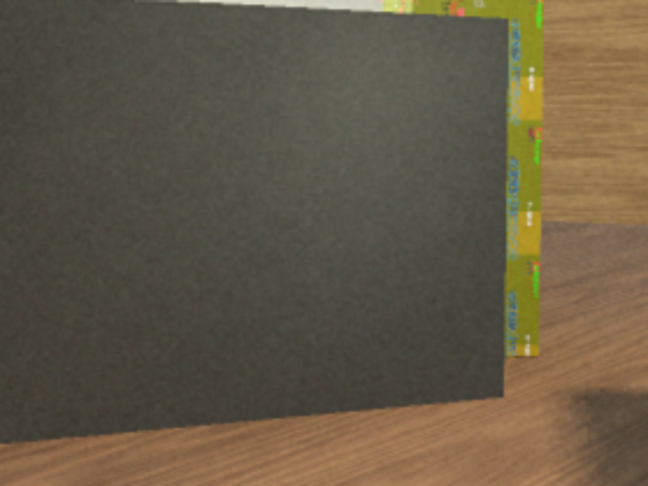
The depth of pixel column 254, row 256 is 0.66 metres.
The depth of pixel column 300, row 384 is 0.67 metres.
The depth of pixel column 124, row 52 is 0.64 metres.
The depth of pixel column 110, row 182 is 0.64 metres.
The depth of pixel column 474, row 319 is 0.70 metres.
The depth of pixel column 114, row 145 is 0.64 metres.
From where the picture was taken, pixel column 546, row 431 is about 0.64 metres away.
